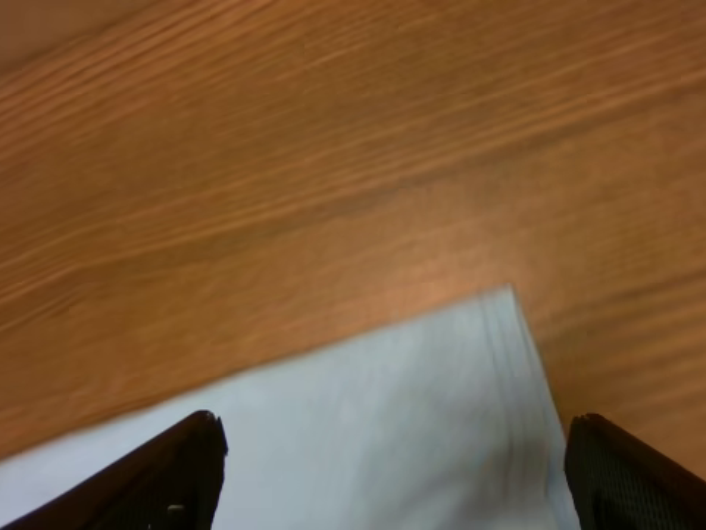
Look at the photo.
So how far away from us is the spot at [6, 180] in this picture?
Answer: 0.310 meters
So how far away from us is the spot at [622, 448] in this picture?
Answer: 0.071 meters
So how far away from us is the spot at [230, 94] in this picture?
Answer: 0.277 meters
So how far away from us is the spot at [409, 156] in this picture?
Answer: 0.241 meters
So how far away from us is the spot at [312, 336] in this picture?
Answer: 0.237 meters
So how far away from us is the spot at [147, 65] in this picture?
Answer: 0.298 meters
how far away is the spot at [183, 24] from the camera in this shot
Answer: 0.297 meters
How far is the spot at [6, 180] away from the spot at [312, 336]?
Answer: 0.223 meters
